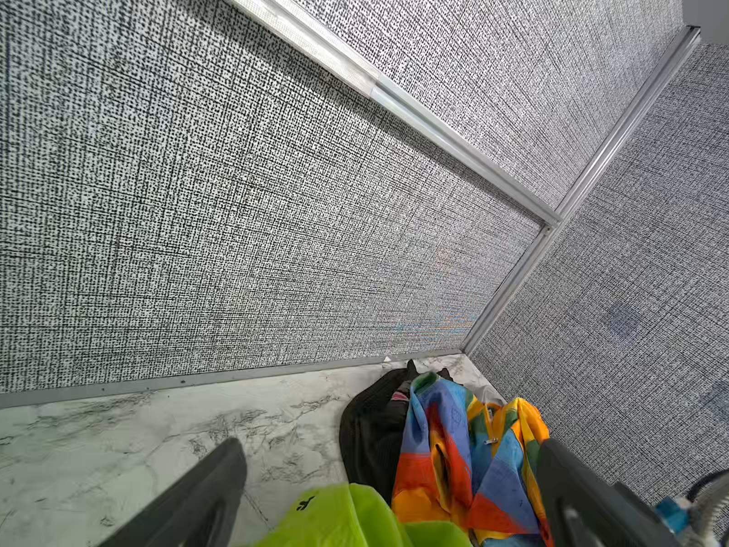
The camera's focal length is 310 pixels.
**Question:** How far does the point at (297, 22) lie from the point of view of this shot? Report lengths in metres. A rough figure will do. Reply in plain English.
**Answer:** The camera sees the point at (297, 22) at a depth of 0.32 m.

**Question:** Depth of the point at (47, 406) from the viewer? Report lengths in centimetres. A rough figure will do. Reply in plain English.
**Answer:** Measured from the camera, the point at (47, 406) is 38 cm away.

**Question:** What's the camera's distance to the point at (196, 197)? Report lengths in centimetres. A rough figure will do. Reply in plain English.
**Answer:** Measured from the camera, the point at (196, 197) is 40 cm away.

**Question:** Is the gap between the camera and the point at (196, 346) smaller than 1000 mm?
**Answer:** Yes.

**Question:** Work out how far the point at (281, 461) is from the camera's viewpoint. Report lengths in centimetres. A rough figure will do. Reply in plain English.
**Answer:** The point at (281, 461) is at a depth of 44 cm.

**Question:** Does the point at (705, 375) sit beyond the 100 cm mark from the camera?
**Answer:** No.

